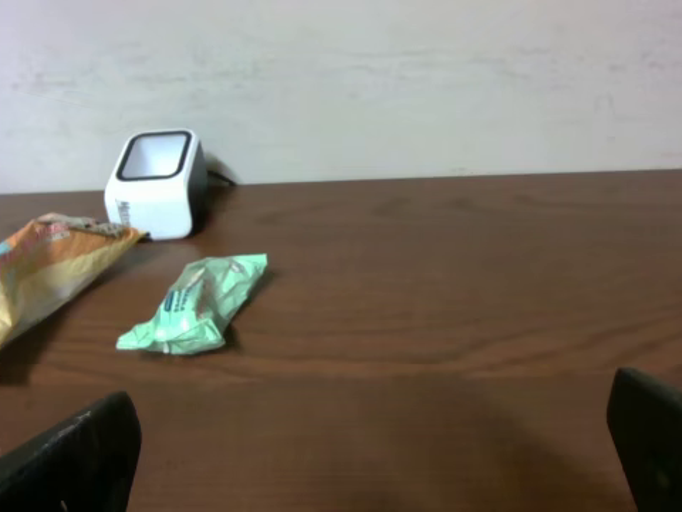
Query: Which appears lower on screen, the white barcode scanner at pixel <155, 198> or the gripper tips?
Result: The gripper tips are lower in the image.
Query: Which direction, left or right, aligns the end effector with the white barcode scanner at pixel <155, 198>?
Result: Left.
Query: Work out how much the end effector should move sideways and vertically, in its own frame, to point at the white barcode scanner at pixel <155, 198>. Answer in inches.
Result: Shift 8.4 in left and 2.8 in down.
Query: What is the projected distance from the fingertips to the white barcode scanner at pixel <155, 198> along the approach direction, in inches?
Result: About 14.9 in along the axis.
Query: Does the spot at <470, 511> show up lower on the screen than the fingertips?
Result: Yes.
